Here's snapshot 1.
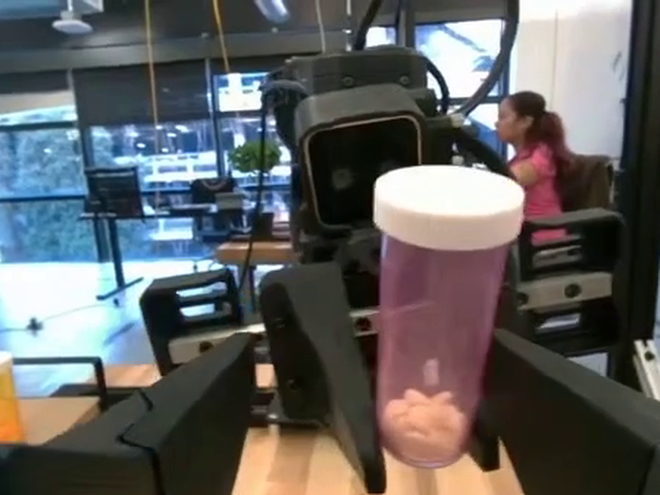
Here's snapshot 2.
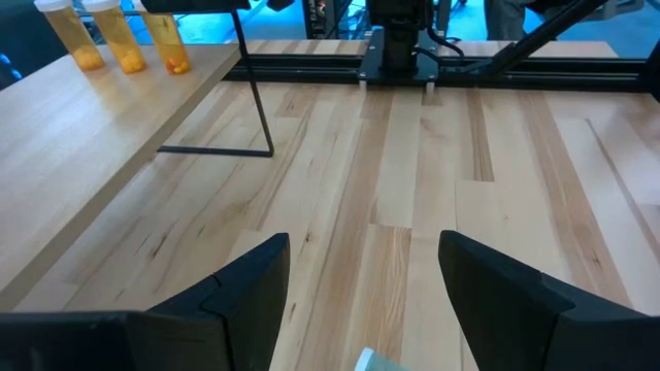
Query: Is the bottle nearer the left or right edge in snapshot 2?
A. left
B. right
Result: A
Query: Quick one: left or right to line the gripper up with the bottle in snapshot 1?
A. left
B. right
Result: B
